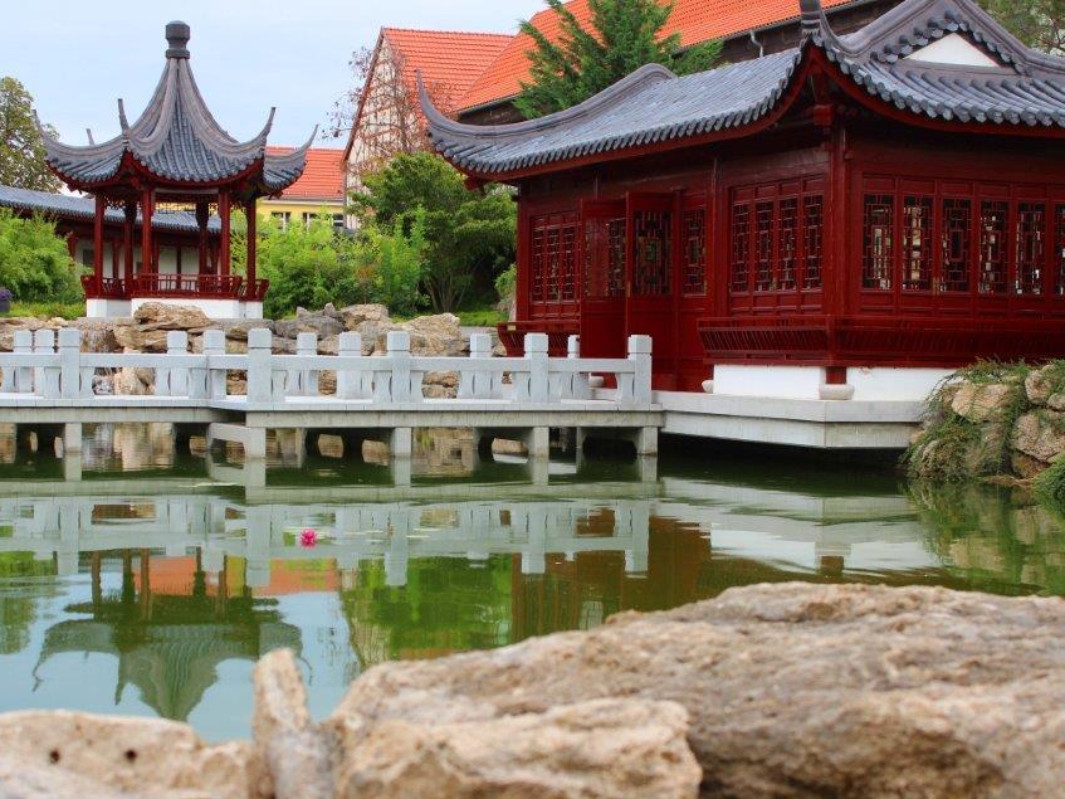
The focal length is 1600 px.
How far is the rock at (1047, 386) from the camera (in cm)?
1252.3
